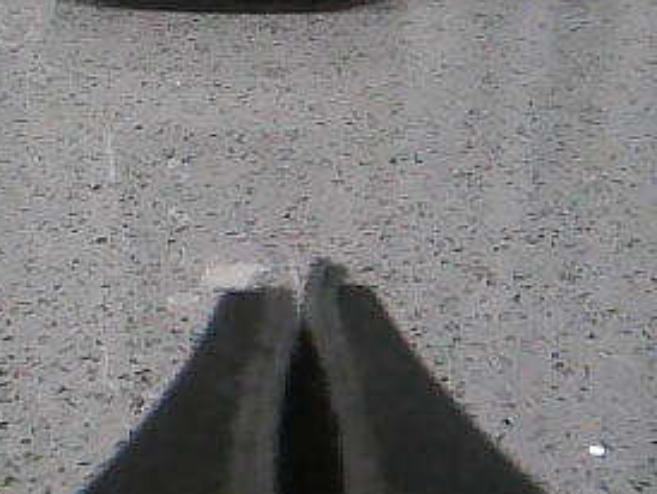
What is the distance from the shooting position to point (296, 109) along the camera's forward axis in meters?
0.369

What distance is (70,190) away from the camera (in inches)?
12.64

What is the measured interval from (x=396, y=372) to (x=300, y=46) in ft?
1.063

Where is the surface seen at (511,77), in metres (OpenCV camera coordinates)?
(0.062, -0.057, 0.392)

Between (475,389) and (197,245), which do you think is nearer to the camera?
(475,389)

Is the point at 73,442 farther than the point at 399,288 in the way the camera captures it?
No

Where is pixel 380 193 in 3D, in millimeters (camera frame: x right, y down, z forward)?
(14, -15, 323)

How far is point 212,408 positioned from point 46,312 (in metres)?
0.184

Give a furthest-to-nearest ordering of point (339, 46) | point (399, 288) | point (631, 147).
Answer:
point (339, 46), point (631, 147), point (399, 288)

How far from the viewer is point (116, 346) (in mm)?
260

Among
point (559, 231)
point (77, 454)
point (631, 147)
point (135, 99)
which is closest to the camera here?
point (77, 454)

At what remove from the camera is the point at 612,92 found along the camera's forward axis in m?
0.384

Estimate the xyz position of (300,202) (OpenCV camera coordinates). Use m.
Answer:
(-0.007, -0.012, 0.317)

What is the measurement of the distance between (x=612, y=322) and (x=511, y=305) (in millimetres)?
22

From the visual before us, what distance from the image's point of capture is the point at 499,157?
1.123 ft

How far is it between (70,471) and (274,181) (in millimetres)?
121

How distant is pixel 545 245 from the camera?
0.300 metres

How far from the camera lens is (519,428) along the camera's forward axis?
0.792ft

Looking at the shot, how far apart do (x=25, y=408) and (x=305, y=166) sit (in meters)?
0.120

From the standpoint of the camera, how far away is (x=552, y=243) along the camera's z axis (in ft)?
0.988

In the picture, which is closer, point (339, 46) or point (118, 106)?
point (118, 106)

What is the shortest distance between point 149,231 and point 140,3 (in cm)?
17.3

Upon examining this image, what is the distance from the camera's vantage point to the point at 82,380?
251 mm
